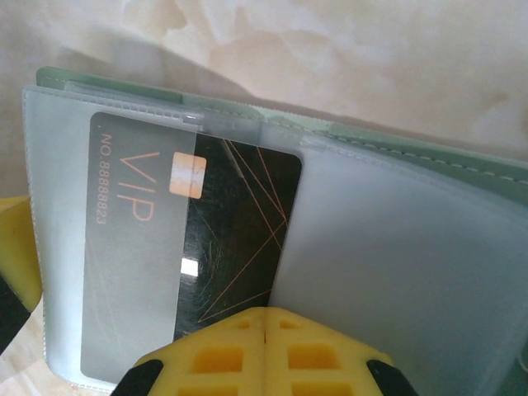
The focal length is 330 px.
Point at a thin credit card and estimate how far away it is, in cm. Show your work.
Pixel: (190, 209)
Endpoints: (85, 242), (273, 282)
Apparent size = sqrt((273 - 85)^2 + (282 - 242)^2) = 192 px
Real size ≈ 5.6 cm
Depth = focal length * real size / apparent size = 330 * 5.6 / 192 = 9.6 cm
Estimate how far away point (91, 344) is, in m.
0.105
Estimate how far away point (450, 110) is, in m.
0.068
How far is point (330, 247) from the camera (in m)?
0.083
